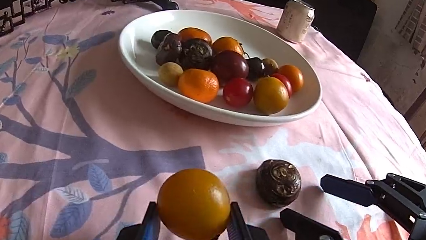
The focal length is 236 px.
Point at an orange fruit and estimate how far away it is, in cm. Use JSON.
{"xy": [194, 205], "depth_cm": 10.3}
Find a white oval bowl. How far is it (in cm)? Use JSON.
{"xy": [139, 58], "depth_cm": 25.6}
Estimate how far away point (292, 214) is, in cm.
16.1
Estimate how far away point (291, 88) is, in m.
0.243
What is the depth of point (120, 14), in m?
0.370
